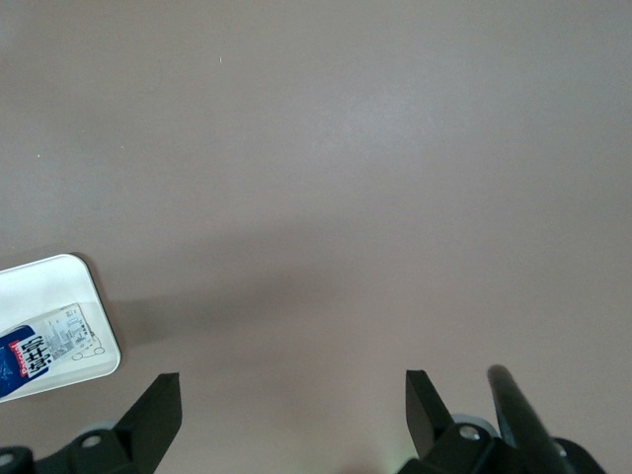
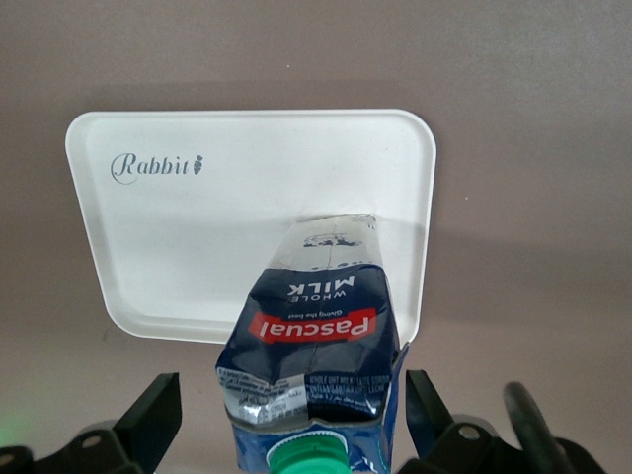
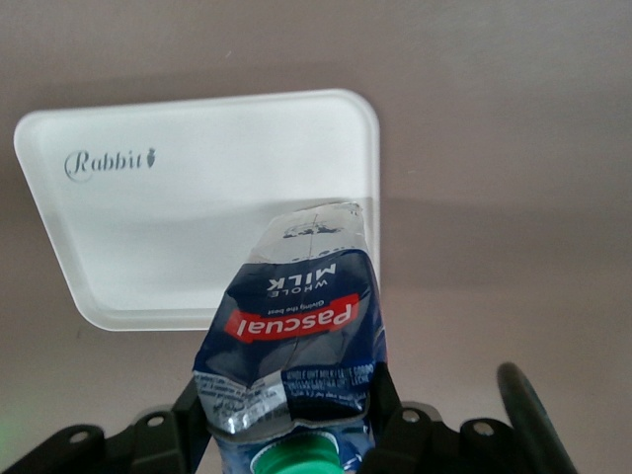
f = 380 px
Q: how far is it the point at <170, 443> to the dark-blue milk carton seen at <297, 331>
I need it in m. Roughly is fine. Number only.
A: 0.06
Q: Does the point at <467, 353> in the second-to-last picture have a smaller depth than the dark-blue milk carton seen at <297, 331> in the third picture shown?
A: no
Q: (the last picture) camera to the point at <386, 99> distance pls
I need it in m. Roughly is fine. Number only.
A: 0.30
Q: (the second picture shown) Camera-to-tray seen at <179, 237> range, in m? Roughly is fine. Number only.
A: 0.35
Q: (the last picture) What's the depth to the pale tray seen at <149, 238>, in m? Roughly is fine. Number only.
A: 0.36
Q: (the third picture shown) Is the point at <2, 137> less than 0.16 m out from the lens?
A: no
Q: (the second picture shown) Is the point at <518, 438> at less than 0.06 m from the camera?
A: no
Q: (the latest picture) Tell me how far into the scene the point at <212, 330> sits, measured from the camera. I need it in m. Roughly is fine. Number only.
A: 0.15
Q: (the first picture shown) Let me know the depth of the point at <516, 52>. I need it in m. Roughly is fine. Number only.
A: 0.56
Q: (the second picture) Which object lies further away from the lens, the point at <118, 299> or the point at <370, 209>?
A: point at <118, 299>
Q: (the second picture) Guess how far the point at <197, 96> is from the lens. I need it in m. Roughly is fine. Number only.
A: 0.30
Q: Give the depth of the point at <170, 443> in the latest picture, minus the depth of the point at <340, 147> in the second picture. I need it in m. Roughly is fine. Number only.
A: -0.20
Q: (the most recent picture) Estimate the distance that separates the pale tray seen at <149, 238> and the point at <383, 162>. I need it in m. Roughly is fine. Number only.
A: 0.22
